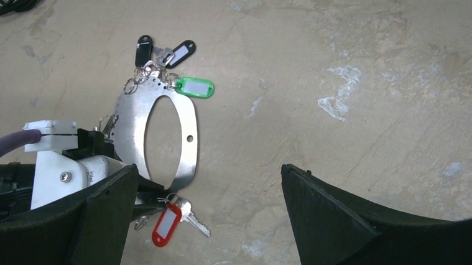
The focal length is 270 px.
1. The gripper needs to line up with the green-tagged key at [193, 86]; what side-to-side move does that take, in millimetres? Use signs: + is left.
+22
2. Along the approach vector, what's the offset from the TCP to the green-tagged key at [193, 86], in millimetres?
172
